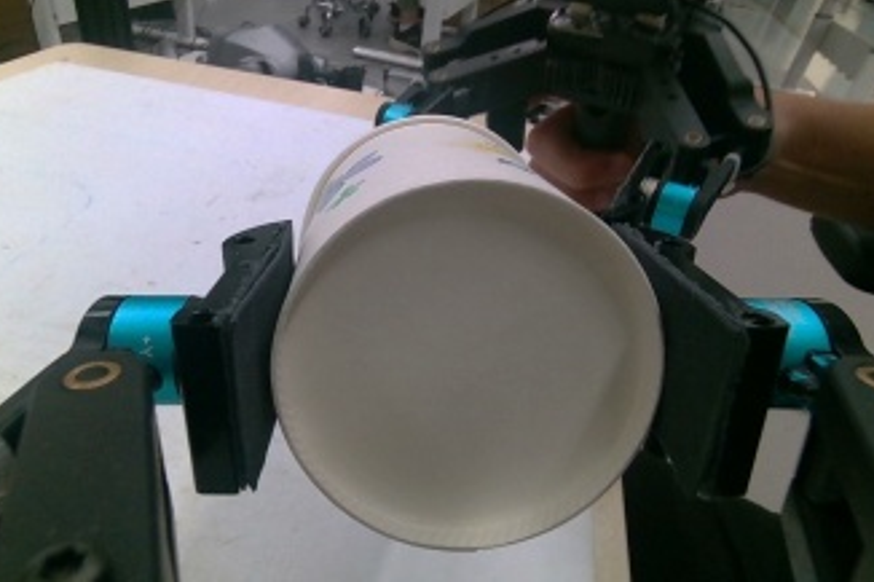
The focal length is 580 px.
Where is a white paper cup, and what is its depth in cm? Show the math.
Location: (467, 347)
Edges: (331, 495), (573, 202)
Size in pixels = sqrt((573 - 331)^2 + (495 - 202)^2) = 380 px
True size: about 5.4 cm
Depth = focal length * true size / size in pixels = 580 * 5.4 / 380 = 8.2 cm
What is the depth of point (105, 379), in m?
0.068
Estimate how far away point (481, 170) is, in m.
0.081
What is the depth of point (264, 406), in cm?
8.4
